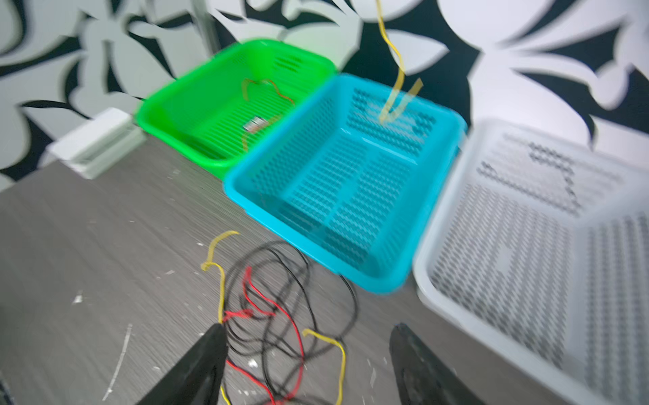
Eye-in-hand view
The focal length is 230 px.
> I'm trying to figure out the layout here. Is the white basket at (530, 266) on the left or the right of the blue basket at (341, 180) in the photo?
right
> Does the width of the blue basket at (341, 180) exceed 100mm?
yes
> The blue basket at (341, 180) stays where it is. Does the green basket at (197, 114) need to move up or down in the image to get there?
down
